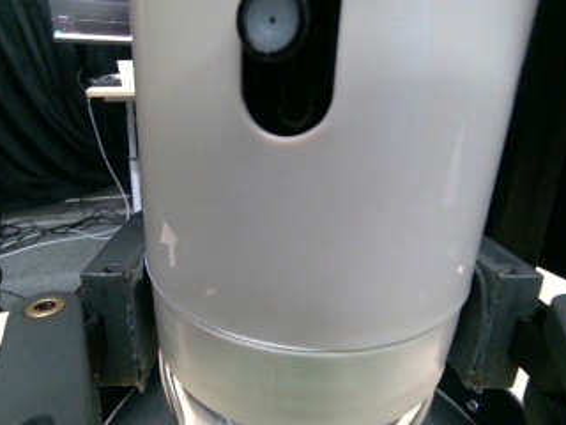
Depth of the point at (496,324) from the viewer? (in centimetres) 7.6 cm
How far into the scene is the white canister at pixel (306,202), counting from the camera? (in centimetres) 5.3 cm
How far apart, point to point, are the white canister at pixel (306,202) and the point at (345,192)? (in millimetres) 5 mm
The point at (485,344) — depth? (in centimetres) 7.7 cm
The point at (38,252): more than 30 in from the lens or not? yes
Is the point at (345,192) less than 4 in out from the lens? yes
